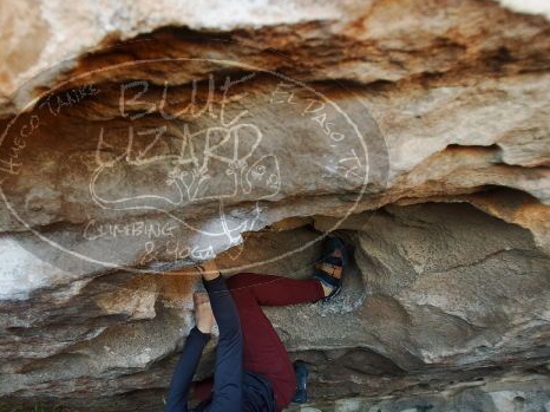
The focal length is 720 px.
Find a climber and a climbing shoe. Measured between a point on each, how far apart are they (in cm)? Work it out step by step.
Climber: at (227, 394), depth ≈ 238.8 cm
Climbing shoe: at (333, 263), depth ≈ 254.1 cm
Difference across the image ≈ 58.1 cm
Depth difference = 254.1 − 238.8 = 15.3 cm
Total distance = √(difference across the image² + depth difference²) = √(58.1² + 15.3²) = 60.1 cm
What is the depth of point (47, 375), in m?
2.697
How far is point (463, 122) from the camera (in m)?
1.712
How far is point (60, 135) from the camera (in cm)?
175.1
